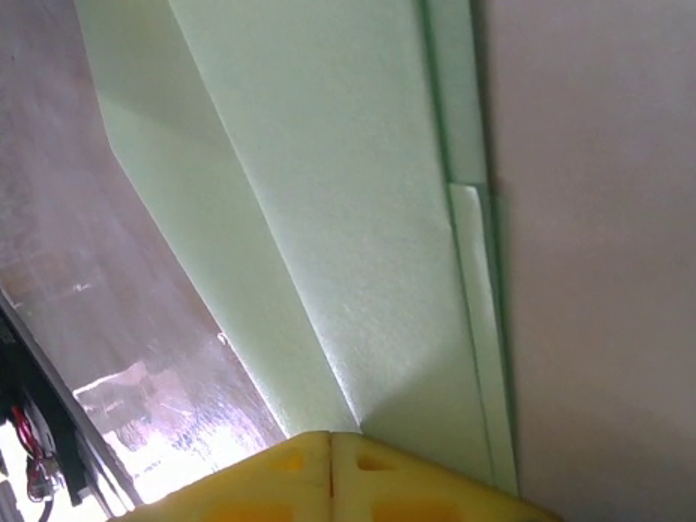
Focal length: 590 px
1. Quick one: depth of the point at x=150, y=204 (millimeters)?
Roughly 124 millimeters from the viewpoint.
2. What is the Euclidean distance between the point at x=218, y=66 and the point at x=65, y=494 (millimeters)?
It's about 344 millimeters.
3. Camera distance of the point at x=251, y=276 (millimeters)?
That's 100 millimeters.
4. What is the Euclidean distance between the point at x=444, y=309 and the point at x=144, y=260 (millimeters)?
They're about 92 millimeters apart.
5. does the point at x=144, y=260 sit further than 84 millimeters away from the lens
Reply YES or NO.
YES.
